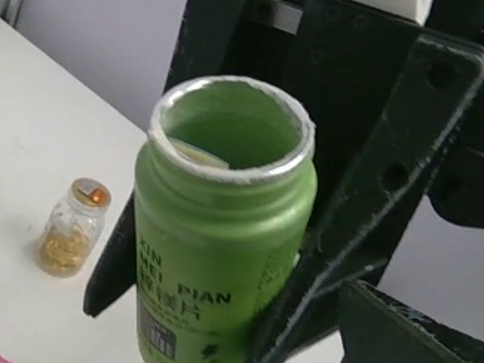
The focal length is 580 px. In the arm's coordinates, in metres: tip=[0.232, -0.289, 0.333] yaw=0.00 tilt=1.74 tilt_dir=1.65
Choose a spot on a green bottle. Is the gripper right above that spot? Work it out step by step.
Green bottle: pixel (221, 255)
Going straight down, the gripper lands: below the image
Gap right in the image ≈ 0.011 m
Gap up in the image ≈ 0.006 m
Image right, in the arm's axes = (cos(yaw), sin(yaw)) = (cos(0.00), sin(0.00)) = (1.000, 0.000)
Image up, in the arm's axes = (-sin(yaw), cos(yaw)) = (0.000, 1.000)
Move = gap right × image right + gap up × image up = 0.011 × (1.000, 0.000) + 0.006 × (0.000, 1.000) = (0.011, 0.006) m
New position = tip + move = (0.232, -0.289) + (0.011, 0.006) = (0.243, -0.283) m
Distance to move = √(0.011² + 0.006²) = 0.013 m
Lined up (within 0.02 m)? 0.013 < 0.02, so yes
